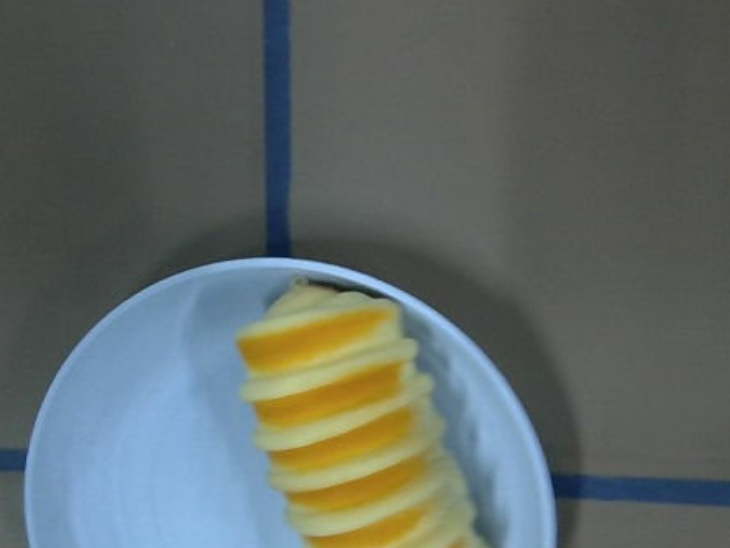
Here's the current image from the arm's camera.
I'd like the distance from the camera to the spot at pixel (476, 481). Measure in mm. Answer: 289
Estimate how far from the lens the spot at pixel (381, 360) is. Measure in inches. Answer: 9.9
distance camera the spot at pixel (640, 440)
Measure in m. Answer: 0.284
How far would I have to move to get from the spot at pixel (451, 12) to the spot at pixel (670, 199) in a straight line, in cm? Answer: 10.0
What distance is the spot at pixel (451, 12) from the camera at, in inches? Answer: 10.7
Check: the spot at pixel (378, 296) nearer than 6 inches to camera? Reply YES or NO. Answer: NO
